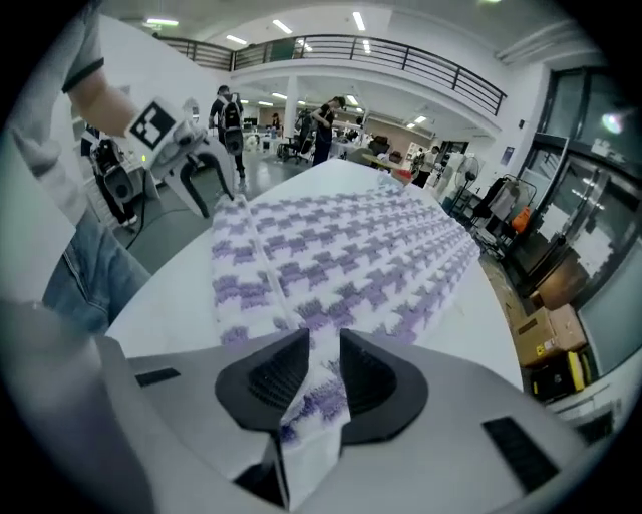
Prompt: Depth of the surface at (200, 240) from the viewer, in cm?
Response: 19.2 cm, roughly.

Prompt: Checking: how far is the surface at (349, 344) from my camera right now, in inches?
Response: I'd say 3.5 in.

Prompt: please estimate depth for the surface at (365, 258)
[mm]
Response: Looks like 211 mm.

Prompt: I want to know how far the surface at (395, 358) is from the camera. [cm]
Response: Roughly 6.2 cm from the viewpoint.

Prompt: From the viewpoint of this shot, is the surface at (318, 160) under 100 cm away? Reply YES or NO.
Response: NO

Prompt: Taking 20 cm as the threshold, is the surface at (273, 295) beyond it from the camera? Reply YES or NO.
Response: NO

